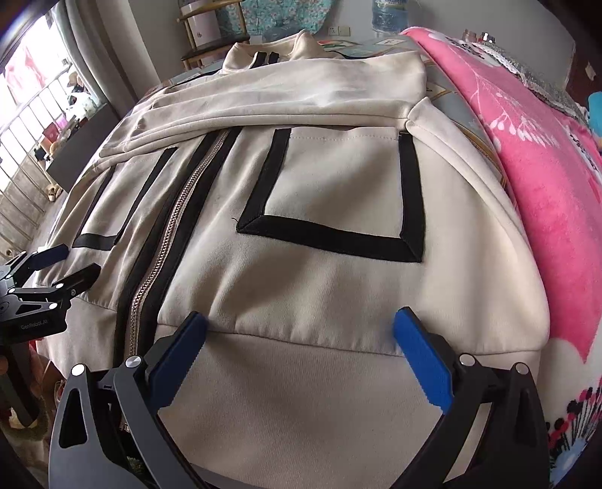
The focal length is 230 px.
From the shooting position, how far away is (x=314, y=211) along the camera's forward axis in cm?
14.0

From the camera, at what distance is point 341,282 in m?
0.121

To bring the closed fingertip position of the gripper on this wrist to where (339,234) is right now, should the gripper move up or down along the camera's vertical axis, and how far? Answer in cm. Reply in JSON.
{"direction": "up", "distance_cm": 4.5}

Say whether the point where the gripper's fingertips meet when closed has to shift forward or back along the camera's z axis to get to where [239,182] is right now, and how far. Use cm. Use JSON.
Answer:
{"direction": "forward", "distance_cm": 3.9}

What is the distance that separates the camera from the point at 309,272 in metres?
0.124

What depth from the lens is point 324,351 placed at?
10.2 cm

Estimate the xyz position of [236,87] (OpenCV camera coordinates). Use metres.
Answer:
(-0.085, -0.220, 0.252)

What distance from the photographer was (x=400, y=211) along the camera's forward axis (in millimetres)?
138

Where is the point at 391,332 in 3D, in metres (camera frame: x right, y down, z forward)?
(0.046, 0.042, 0.104)

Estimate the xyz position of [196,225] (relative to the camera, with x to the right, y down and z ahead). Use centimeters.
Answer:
(-7.4, -1.7, 15.7)

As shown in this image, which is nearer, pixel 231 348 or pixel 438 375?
pixel 438 375

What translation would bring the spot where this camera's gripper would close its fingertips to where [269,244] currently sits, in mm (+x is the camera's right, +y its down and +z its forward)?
(-17, -39, 0)

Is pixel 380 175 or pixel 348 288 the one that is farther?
pixel 380 175

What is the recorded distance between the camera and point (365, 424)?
8.7 cm

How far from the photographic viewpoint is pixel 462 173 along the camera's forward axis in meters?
0.124

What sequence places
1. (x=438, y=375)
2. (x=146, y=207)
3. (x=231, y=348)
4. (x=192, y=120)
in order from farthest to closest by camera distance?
(x=192, y=120)
(x=146, y=207)
(x=231, y=348)
(x=438, y=375)

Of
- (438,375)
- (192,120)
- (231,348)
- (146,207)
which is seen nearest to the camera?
(438,375)

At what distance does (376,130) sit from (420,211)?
0.086m

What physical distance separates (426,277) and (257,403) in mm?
111

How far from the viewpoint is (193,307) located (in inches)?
4.44

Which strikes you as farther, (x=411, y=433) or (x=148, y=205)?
(x=148, y=205)

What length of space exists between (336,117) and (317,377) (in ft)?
0.645

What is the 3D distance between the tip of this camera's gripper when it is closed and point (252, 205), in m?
0.074

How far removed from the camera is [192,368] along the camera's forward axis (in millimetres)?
103

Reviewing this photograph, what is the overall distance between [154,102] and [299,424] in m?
0.433

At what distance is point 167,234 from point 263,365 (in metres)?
0.117

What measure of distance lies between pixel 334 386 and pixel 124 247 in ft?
0.596
